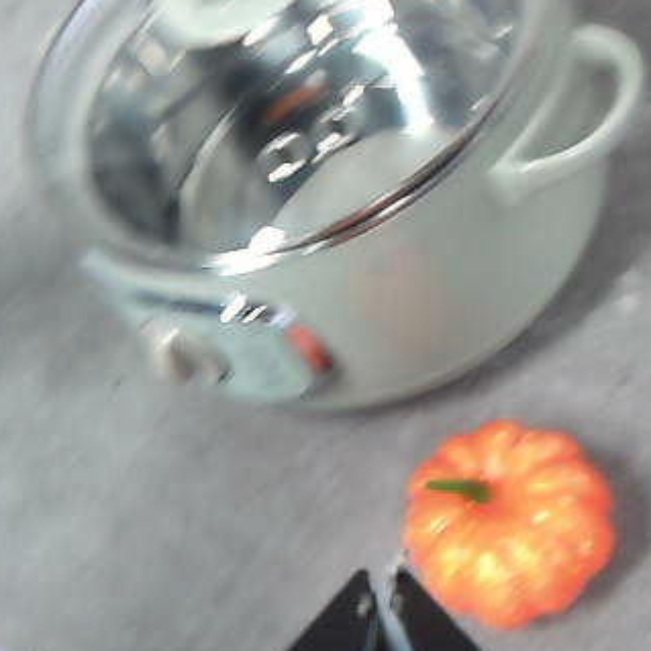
Q: Should the camera pan left to bring the orange pumpkin @ (509, 519) to the centre of the shot?
A: no
Q: To crop the orange pumpkin @ (509, 519) out of the photo while keeping the lid @ (249, 90), which edge should you trim from: top or bottom?
A: bottom
Q: Splitting the picture with one vertical line so the lid @ (249, 90) and the orange pumpkin @ (509, 519) land on different sides, which side gets the lid @ (249, 90): right or left?
A: left
